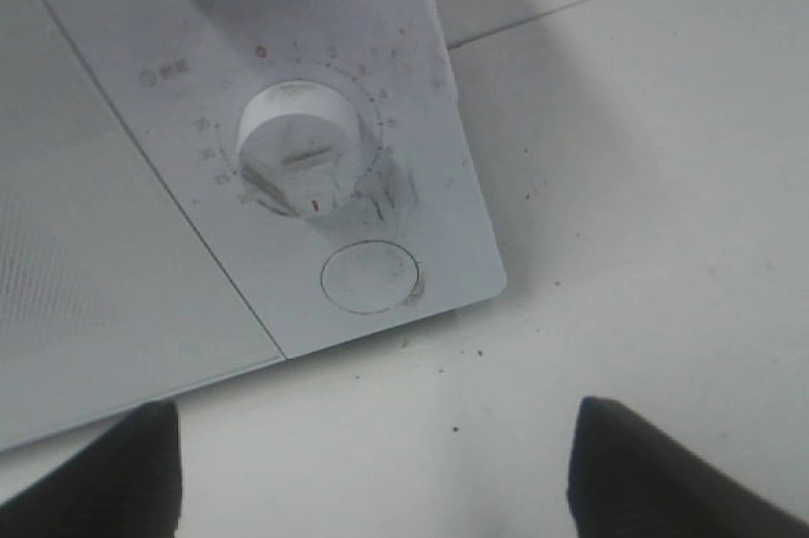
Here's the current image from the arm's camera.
**Question:** wrist cam says up or down from the gripper axis for the microwave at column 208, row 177? Use a full sentence.
**Answer:** In the wrist camera image, pointing straight at the microwave requires the gripper to move up.

**Question:** From the tips of the fingers, how far forward along the approach axis is the round button at column 371, row 275 (millimeters)? A rough figure will do. Use a full sentence.
**Answer:** The approach depth from the fingertips to the round button at column 371, row 275 is about 136 millimetres.

**Question:** In the approach direction, what's the distance between the fingertips and the microwave (millimeters)? A rough figure will do. Use a full sentence.
**Answer:** Measured along the approach axis, the fingertips are short of the microwave by 117 millimetres.

